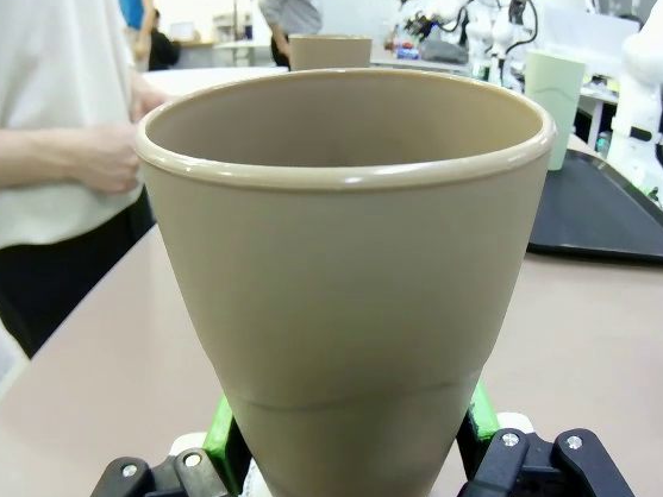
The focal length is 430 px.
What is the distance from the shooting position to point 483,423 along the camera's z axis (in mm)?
104

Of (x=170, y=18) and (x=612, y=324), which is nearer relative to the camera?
(x=612, y=324)

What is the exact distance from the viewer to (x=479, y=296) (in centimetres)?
7.0

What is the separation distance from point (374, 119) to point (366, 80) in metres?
0.011

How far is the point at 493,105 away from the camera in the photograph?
0.306ft

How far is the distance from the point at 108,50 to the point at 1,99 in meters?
0.174

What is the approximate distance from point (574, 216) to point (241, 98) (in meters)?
0.430

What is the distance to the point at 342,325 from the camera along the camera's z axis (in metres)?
0.065

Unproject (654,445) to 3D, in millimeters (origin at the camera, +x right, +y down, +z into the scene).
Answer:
(181, 111, 177)

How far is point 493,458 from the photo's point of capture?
0.086 meters

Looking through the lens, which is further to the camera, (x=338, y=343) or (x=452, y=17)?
(x=452, y=17)

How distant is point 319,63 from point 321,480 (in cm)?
39.1

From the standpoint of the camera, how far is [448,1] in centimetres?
199.8

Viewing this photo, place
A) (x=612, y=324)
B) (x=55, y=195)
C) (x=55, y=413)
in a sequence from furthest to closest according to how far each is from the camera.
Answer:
(x=55, y=195), (x=612, y=324), (x=55, y=413)

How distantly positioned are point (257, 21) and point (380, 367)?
4351mm

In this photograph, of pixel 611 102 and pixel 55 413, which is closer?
pixel 55 413

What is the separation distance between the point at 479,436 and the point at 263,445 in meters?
0.054

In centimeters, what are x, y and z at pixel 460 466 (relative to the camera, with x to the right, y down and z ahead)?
(6.1, 10.4, 18.3)

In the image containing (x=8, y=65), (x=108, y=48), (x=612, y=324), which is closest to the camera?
(x=612, y=324)

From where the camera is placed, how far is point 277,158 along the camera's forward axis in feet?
0.381

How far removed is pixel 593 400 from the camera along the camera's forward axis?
0.695 feet

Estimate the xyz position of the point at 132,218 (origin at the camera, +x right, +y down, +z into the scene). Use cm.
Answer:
(-29.2, -4.4, 59.3)

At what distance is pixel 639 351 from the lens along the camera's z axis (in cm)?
24.4
